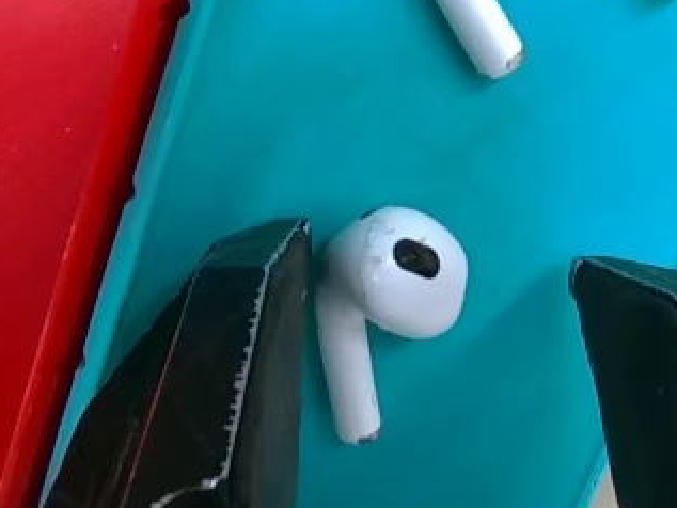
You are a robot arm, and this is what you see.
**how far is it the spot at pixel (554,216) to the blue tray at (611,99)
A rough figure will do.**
16 mm

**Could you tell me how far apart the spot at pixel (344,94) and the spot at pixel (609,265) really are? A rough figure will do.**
36 mm

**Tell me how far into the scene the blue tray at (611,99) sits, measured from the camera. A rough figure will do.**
103 mm

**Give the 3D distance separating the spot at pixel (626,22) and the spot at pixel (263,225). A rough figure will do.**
51 mm

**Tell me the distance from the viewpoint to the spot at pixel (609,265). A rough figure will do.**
96 mm

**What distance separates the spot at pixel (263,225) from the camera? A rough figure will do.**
96 mm

